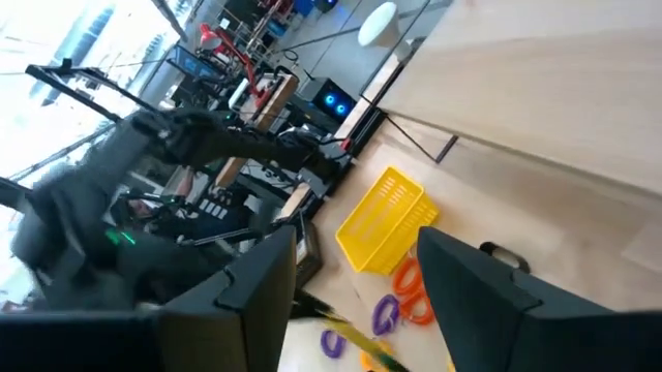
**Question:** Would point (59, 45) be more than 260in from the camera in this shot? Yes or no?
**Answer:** no

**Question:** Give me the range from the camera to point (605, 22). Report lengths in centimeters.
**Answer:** The depth is 25.0cm.

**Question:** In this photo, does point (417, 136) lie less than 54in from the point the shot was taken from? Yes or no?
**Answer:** yes

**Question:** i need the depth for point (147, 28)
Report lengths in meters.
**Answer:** 4.042m or so.

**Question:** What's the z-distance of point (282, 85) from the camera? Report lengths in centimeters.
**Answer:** 191.9cm from the camera.

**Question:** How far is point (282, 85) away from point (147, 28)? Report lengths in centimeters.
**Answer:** Straight line: 316.9cm.

